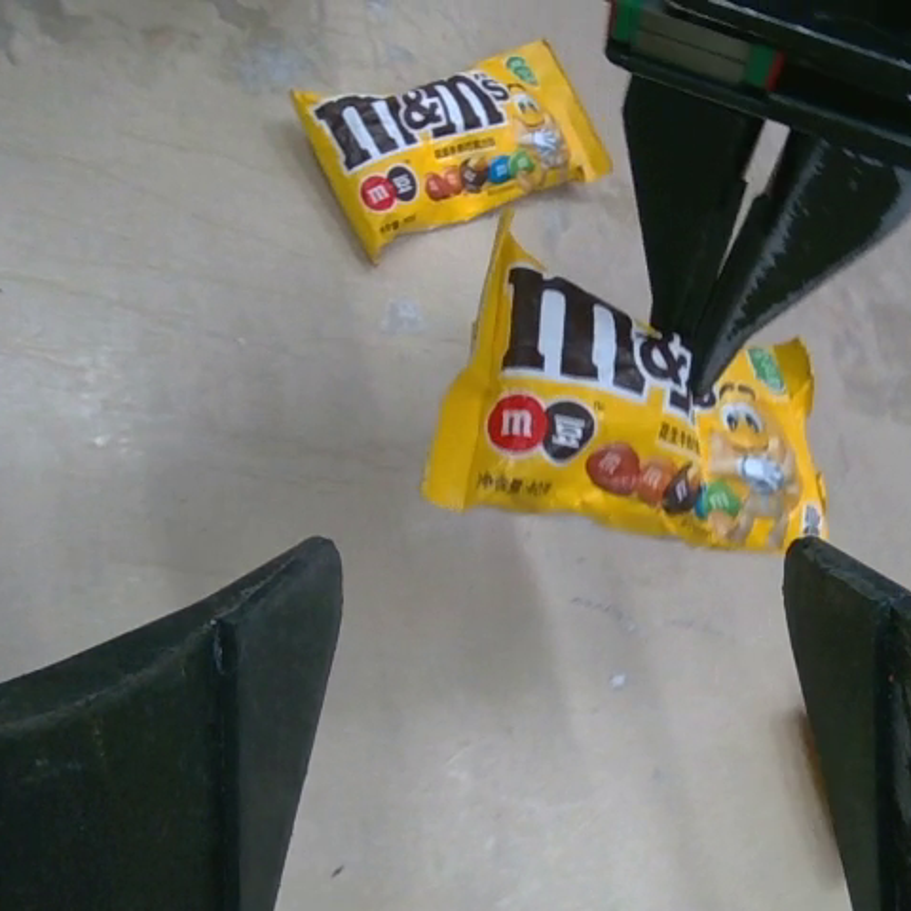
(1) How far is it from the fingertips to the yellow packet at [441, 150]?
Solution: 211 millimeters
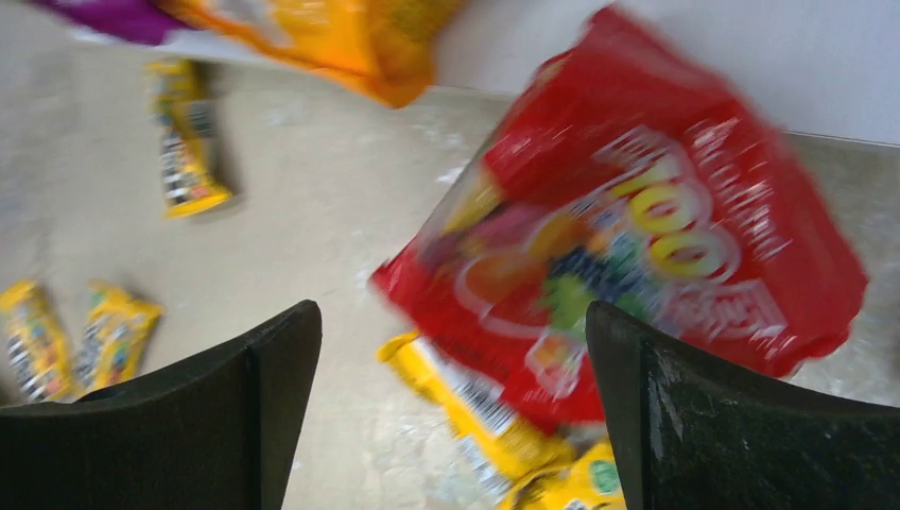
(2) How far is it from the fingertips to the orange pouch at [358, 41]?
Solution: 97 millimeters
